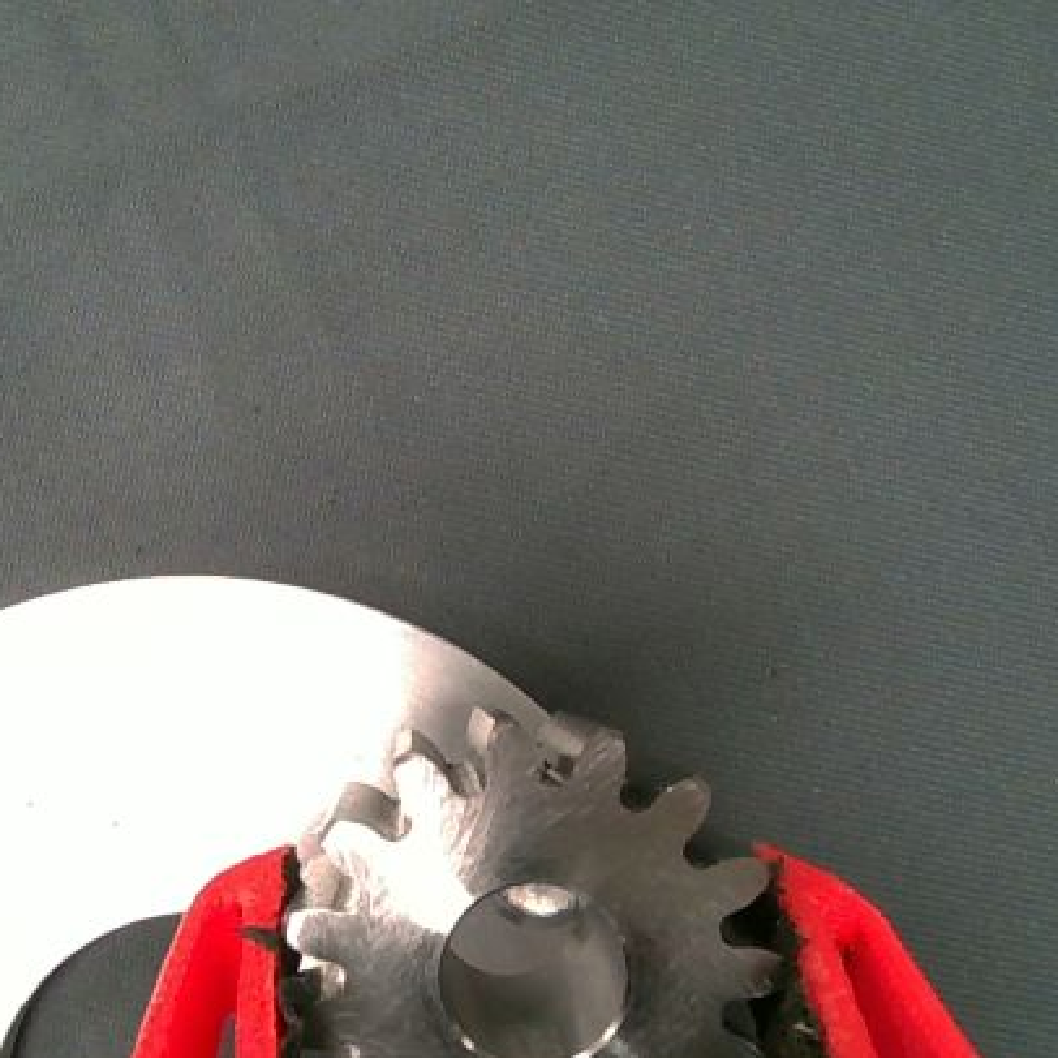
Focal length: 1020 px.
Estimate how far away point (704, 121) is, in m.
0.150
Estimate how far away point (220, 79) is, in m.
0.146
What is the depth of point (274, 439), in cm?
14.4
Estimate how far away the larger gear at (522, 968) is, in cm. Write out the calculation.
Real size: about 3.6 cm
Edge pixels: (290, 928), (729, 1005)
Size in pixels = sqrt((729 - 290)^2 + (1005 - 928)^2) = 446 px
Depth = focal length * real size / size in pixels = 1020 * 3.6 / 446 = 8.2 cm
